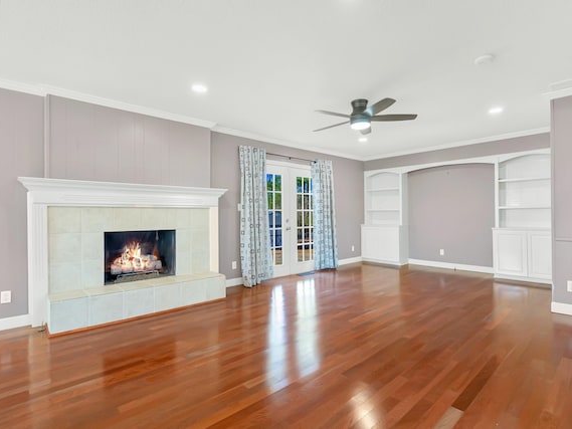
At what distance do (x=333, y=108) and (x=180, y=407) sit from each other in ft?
11.9

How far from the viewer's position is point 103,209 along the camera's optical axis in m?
3.88

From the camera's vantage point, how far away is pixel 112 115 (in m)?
4.01

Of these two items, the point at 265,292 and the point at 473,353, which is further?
the point at 265,292

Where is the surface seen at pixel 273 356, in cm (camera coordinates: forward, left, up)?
(268, 10, -122)

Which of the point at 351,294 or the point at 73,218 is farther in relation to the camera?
the point at 351,294

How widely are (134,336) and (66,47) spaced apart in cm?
273

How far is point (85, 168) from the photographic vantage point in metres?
3.82

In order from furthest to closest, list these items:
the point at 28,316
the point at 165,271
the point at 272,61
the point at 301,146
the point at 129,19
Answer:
the point at 301,146, the point at 165,271, the point at 28,316, the point at 272,61, the point at 129,19

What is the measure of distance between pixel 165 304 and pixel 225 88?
2.72 meters

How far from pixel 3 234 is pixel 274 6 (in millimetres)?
3592

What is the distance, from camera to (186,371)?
247 cm

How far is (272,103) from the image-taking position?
407 centimetres

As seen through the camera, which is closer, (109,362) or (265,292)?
(109,362)

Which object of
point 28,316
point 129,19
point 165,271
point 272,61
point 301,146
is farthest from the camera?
point 301,146

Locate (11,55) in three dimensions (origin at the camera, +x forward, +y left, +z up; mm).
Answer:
(2904, 2463, 1430)

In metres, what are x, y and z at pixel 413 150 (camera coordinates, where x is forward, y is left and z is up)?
(6.82, -2.85, 1.44)

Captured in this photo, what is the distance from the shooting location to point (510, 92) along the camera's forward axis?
11.9 ft

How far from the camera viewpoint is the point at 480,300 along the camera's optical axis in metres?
4.18

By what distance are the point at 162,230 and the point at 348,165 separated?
4.66 m

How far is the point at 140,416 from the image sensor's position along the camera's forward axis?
1927 millimetres

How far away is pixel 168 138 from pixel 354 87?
2.66 metres

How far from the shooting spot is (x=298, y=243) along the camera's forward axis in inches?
251
